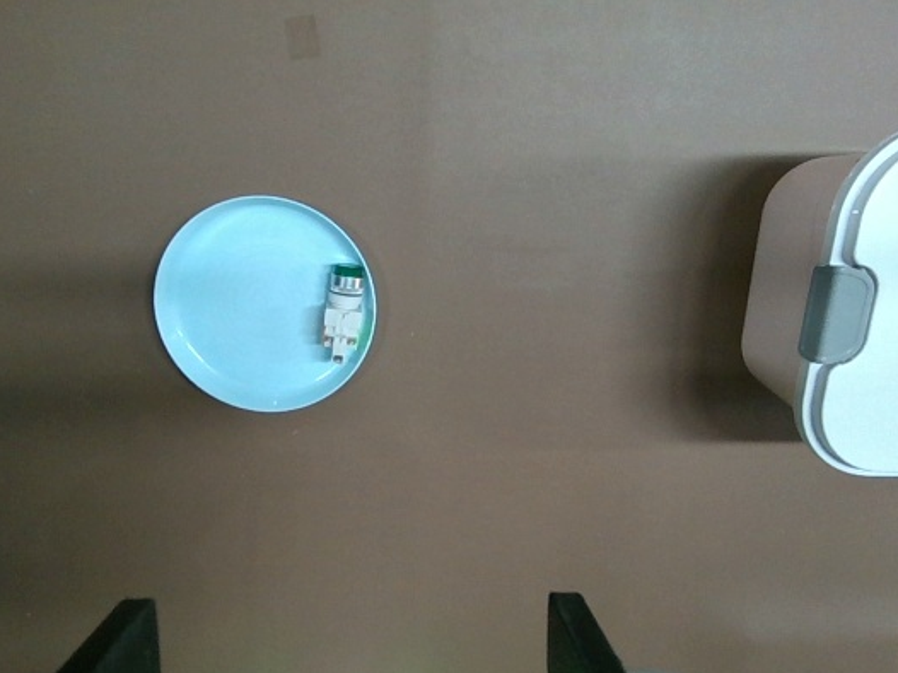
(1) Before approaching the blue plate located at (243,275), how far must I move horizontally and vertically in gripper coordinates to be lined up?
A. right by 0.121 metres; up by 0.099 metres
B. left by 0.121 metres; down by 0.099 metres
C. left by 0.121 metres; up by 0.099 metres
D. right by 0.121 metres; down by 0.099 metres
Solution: C.
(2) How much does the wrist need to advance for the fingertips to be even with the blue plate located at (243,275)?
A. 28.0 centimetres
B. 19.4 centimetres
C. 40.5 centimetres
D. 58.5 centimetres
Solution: C.
